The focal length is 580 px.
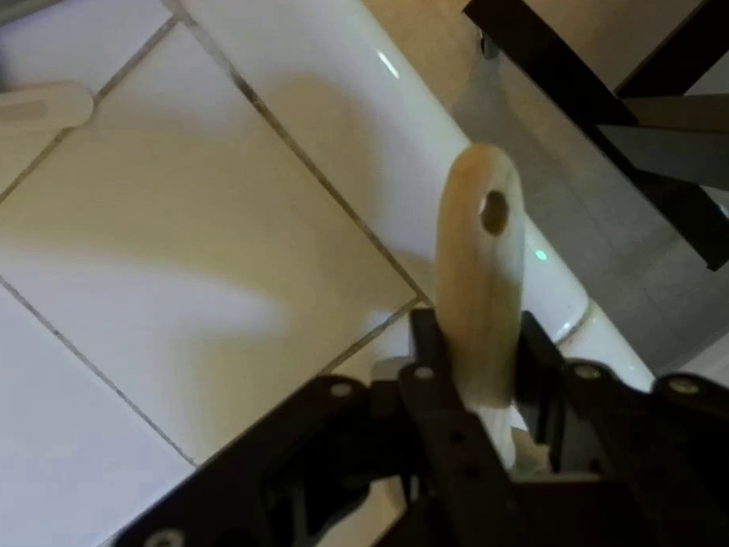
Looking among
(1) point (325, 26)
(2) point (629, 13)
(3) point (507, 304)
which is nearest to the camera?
(3) point (507, 304)

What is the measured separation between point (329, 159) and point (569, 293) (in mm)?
89

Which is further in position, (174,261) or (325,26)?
(174,261)

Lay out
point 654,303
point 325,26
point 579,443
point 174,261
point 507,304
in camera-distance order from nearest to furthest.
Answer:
point 579,443, point 507,304, point 325,26, point 174,261, point 654,303

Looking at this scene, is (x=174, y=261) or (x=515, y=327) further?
(x=174, y=261)

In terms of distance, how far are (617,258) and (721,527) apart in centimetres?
105.9

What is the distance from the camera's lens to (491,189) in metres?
0.145

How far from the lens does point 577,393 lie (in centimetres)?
11.8

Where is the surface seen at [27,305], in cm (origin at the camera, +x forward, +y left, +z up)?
(20.1, 11.7, -1.1)

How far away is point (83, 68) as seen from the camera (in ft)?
0.588

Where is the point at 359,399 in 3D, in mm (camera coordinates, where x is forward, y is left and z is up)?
(118, 1, -26)

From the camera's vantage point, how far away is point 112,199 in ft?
0.623

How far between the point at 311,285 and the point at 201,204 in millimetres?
44

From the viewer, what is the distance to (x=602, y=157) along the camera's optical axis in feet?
3.288

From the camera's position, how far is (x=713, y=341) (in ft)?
3.478

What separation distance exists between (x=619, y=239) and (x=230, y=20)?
1.000 meters

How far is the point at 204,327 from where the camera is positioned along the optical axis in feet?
0.654

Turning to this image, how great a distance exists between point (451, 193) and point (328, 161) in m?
0.050

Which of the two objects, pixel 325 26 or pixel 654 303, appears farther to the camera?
pixel 654 303

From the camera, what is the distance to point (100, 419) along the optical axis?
8.32 inches

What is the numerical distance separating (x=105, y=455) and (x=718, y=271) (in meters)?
1.107

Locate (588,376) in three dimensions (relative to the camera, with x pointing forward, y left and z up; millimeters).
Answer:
(124, -49, -22)

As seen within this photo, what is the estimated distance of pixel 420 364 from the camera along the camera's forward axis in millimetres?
130
